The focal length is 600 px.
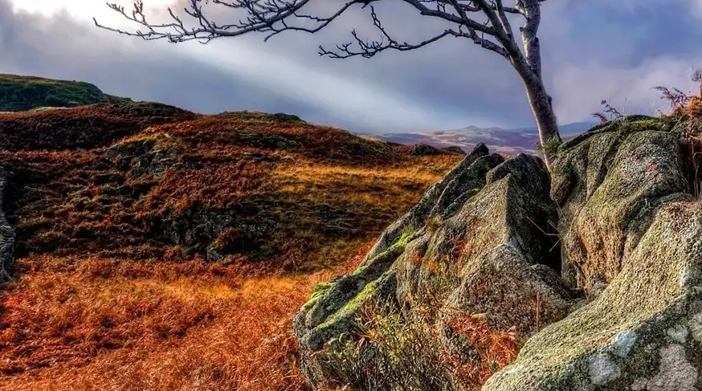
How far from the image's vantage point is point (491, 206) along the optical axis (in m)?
6.98

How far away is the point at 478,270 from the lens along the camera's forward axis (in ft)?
17.4

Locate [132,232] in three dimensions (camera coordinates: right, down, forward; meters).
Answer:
(-9.58, 1.50, 28.32)

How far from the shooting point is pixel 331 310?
8821 millimetres

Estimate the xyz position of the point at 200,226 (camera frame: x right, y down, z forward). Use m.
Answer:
(-6.58, 1.24, 28.17)

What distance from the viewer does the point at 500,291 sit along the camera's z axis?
5101 millimetres

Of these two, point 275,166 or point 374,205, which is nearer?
point 374,205

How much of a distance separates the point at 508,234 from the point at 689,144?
2113mm

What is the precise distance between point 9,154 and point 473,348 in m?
36.0

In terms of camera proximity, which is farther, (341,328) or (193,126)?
(193,126)

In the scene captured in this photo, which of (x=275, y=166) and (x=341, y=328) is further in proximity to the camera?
(x=275, y=166)

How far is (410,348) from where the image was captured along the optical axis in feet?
14.0

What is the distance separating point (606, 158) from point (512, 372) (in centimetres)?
479

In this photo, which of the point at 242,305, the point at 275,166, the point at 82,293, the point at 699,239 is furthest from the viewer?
the point at 275,166

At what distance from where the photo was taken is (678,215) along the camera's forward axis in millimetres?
2871

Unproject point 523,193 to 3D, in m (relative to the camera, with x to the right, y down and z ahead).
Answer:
(2.14, -0.03, 7.15)

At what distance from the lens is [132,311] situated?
20.5 meters

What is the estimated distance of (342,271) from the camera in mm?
17308

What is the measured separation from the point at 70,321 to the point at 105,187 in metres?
13.5

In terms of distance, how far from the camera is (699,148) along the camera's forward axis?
5.81 metres

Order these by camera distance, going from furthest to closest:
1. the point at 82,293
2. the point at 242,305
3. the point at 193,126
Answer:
the point at 193,126
the point at 82,293
the point at 242,305

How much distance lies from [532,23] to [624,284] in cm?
994

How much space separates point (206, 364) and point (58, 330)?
10435 mm
